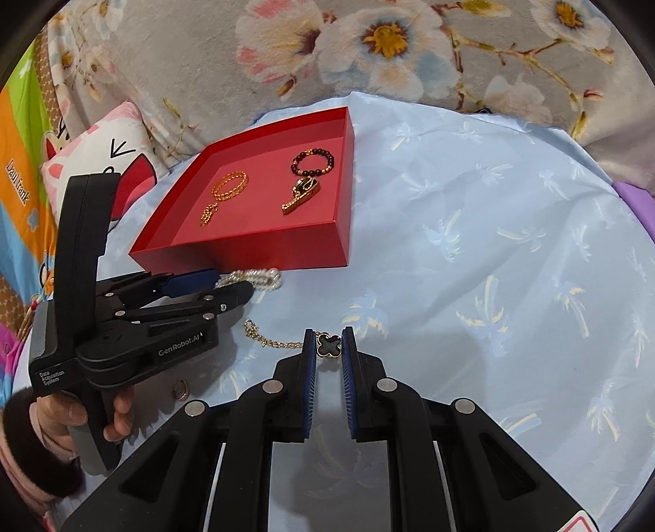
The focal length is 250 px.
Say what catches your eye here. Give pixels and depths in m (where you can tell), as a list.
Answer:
- pale blue palm-print cloth (491, 266): 0.165 m
- gold chain necklace (266, 338)
- cat cushion (102, 164)

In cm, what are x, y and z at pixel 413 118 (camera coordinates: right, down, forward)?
(11.8, -22.0, 29.3)

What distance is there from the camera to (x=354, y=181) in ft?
0.898

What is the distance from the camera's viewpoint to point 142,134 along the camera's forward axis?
0.462m

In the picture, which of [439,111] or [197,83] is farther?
[197,83]

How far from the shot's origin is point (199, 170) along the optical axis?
339 mm

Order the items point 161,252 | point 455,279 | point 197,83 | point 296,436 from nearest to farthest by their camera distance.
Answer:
point 296,436 < point 455,279 < point 161,252 < point 197,83

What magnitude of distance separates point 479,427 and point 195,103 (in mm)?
635

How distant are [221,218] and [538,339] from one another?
13.43 inches

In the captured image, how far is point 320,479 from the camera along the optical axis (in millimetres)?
104

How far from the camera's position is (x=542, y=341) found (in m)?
0.120

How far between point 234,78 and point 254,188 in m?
0.275

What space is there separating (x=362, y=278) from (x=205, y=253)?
0.443 ft

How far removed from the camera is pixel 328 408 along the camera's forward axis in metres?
0.132

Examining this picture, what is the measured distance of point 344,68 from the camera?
0.311m

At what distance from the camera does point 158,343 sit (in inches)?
3.92

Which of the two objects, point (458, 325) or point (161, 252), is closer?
point (458, 325)

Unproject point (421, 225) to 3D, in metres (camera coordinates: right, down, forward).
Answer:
(0.080, -0.043, 0.208)
